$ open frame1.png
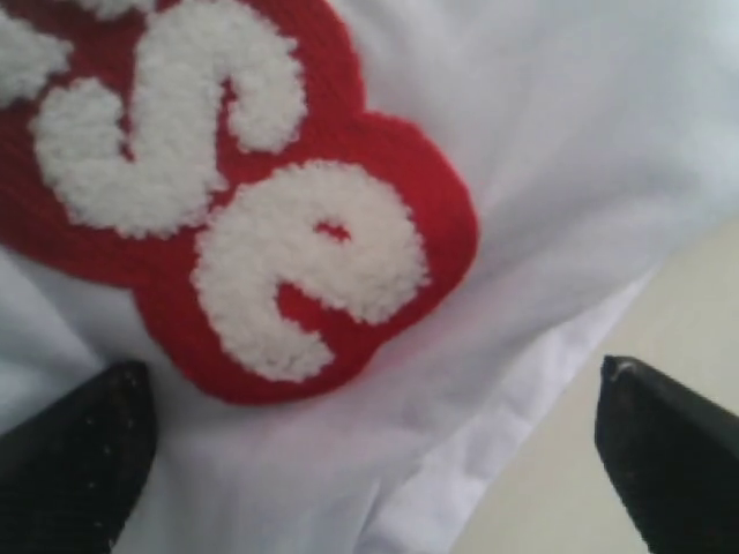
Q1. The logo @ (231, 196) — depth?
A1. approximately 11.0 centimeters

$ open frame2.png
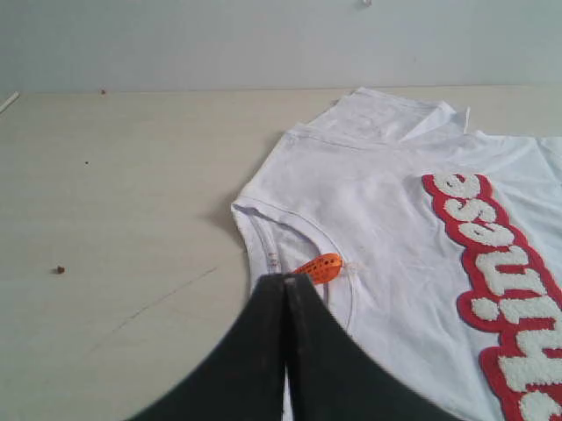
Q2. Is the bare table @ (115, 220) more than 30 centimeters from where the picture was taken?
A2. yes

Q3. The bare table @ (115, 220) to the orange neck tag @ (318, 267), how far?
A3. approximately 20.4 centimeters

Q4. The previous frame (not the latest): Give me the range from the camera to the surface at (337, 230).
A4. approximately 11.6 centimeters

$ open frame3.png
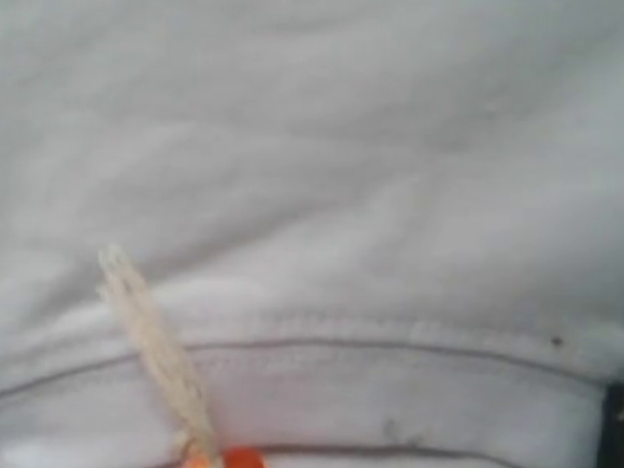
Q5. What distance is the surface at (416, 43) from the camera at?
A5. approximately 10.3 centimeters

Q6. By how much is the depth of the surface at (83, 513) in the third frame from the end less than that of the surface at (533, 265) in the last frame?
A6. 2.1 centimeters

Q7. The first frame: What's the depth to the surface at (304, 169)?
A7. approximately 11.3 centimeters

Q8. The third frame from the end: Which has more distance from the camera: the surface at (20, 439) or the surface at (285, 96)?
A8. the surface at (285, 96)

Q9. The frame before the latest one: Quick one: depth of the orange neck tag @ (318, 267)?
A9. approximately 33.2 centimeters

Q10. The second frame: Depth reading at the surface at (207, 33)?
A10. approximately 60.5 centimeters

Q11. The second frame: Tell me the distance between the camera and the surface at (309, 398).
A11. approximately 6.3 centimeters

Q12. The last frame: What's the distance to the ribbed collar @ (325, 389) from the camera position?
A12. approximately 12.0 centimeters

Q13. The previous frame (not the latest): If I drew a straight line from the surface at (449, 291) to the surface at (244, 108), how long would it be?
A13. approximately 38.1 centimeters

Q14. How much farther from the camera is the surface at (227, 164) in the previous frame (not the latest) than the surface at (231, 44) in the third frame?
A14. 38.9 centimeters

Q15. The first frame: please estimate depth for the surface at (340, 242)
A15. approximately 11.6 centimeters

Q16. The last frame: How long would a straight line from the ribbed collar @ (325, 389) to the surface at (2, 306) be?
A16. approximately 4.9 centimeters

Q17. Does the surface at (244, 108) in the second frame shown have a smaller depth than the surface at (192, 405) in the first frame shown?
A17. no

